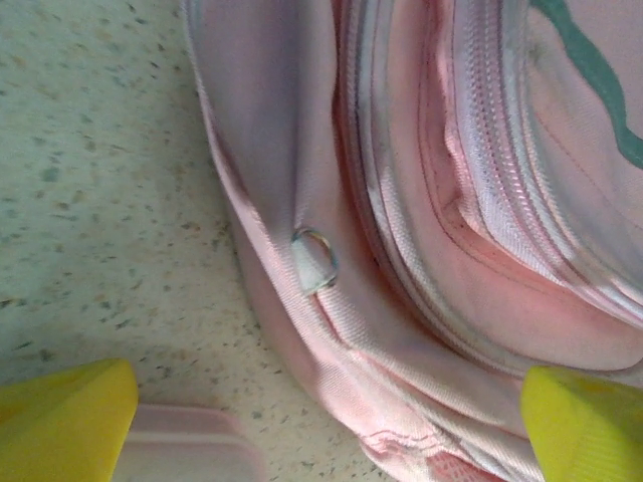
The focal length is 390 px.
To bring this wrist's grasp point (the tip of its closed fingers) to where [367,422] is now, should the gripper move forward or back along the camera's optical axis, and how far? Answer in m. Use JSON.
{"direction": "forward", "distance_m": 0.043}

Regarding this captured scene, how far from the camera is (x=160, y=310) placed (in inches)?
5.21

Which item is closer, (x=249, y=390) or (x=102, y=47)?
(x=102, y=47)

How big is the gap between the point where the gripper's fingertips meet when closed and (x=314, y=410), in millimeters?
80

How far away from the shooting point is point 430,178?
0.332 ft

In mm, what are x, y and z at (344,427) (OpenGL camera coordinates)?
(10, -82, -171)

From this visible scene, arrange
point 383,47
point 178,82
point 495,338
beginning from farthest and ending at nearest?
point 178,82 > point 495,338 > point 383,47

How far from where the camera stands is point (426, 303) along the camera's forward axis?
105mm

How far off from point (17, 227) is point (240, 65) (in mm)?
80

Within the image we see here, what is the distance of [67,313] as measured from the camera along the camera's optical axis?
119 mm

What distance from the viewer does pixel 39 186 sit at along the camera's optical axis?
115mm

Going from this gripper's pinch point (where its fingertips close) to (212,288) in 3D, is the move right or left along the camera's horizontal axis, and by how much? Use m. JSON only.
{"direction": "left", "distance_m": 0.041}

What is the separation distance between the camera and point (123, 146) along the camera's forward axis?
12.7 centimetres

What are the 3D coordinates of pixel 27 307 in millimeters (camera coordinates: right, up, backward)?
(-86, -20, -114)

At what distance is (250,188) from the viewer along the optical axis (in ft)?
0.329

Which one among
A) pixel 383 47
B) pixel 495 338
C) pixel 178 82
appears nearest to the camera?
pixel 383 47

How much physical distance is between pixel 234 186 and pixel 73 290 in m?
0.063

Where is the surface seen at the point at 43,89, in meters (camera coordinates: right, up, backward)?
(-0.083, 0.045, -0.116)

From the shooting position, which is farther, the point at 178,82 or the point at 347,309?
the point at 178,82

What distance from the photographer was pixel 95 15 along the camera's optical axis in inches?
4.81

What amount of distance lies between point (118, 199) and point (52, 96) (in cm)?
3.5

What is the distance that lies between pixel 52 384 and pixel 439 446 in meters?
0.107

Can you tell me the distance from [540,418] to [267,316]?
9.2 cm

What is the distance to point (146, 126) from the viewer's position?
0.130 metres

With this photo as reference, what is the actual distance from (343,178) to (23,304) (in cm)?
10.0

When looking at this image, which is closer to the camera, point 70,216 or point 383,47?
point 383,47

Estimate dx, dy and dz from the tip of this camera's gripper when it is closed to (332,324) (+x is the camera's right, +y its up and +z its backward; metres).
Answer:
(0.001, 0.013, -0.004)
